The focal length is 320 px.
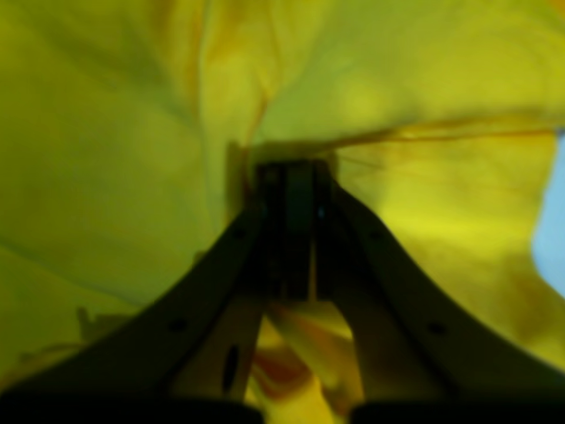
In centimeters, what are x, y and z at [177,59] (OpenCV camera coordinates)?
(-3.4, -4.9, 10.7)

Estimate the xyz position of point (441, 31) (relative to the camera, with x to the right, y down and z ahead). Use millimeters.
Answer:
(53, -59, 102)

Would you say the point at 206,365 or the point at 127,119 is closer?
the point at 206,365

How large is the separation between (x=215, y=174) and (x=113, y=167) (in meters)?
0.035

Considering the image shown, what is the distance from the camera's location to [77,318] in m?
0.134

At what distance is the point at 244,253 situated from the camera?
78mm

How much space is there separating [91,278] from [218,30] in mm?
102

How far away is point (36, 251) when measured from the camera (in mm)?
128

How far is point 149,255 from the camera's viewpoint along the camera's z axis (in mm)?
127

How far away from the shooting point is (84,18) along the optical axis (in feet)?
0.362

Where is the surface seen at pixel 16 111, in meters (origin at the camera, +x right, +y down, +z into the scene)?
(-0.088, -0.034, 0.113)

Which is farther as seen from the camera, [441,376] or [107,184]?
[107,184]

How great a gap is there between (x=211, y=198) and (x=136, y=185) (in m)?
0.027

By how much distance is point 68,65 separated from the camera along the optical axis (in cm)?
10.9

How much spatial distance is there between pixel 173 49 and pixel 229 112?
25 millimetres

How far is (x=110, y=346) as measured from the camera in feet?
0.180

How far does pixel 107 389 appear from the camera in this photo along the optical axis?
47mm

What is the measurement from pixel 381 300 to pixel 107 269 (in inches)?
4.23

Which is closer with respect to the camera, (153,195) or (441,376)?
(441,376)

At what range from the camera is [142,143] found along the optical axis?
11.6 cm

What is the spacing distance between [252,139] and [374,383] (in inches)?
3.30
